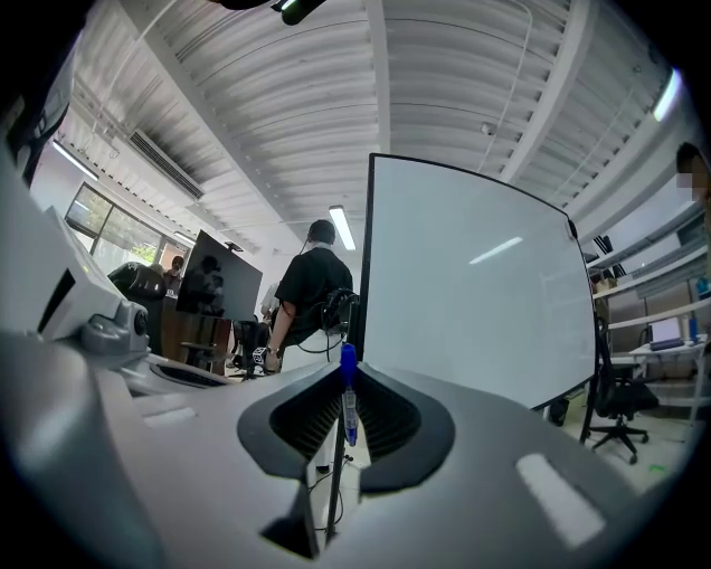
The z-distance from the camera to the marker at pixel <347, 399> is 0.1 meters.
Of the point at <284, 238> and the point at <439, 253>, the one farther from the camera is the point at <284, 238>.
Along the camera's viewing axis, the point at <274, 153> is 1.6 meters out.
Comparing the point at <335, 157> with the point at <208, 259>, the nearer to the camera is the point at <208, 259>.
